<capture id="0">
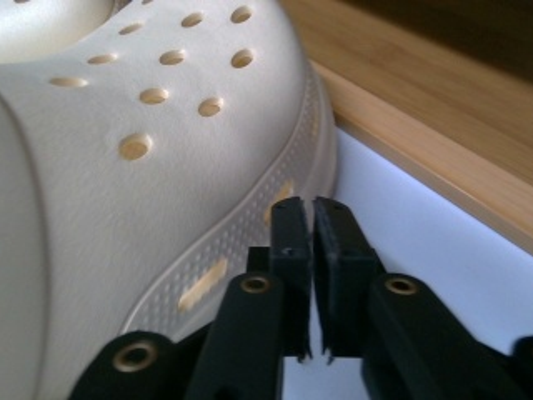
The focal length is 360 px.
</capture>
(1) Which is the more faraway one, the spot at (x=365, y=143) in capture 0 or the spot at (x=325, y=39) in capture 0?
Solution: The spot at (x=325, y=39) in capture 0.
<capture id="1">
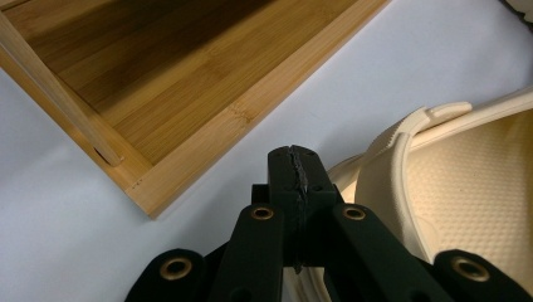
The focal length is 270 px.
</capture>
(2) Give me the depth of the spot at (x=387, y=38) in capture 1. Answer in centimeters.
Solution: Close to 24.0 centimeters.
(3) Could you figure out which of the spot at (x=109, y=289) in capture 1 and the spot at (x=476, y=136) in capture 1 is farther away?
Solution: Looks like the spot at (x=476, y=136) in capture 1.
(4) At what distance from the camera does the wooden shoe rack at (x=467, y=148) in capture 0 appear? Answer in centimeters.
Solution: Somewhere near 15.3 centimeters.
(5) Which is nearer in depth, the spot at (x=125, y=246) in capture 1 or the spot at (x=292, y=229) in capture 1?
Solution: The spot at (x=292, y=229) in capture 1, I think.
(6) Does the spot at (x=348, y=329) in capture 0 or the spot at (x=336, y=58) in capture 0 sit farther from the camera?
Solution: The spot at (x=336, y=58) in capture 0 is farther.
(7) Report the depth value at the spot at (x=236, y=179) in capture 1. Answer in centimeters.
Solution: I'd say 16.2 centimeters.
